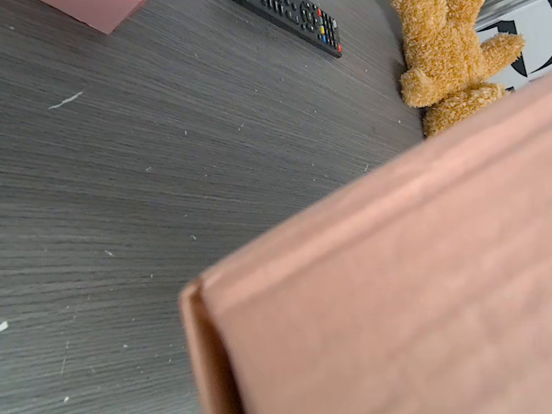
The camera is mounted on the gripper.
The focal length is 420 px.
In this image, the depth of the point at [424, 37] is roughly 0.596 metres.
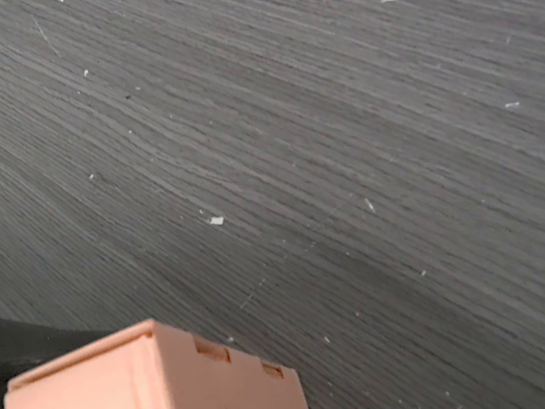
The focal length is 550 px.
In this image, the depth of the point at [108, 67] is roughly 0.276 metres.
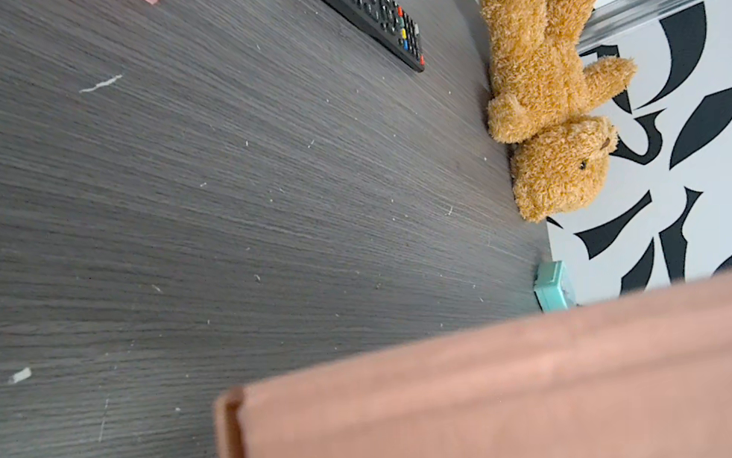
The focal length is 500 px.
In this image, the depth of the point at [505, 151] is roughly 0.678 metres.
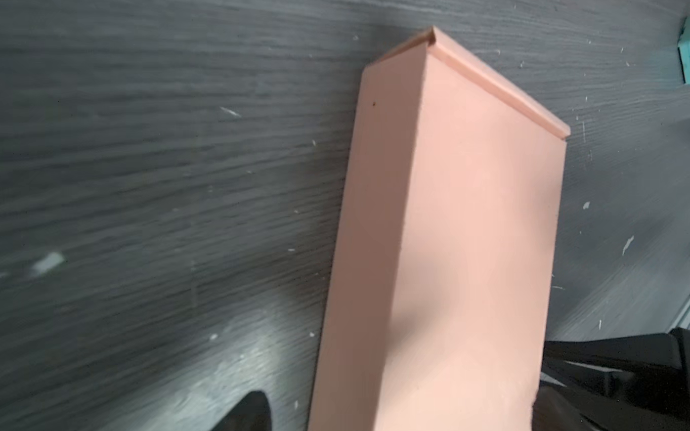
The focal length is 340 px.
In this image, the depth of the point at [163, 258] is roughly 0.114 metres.
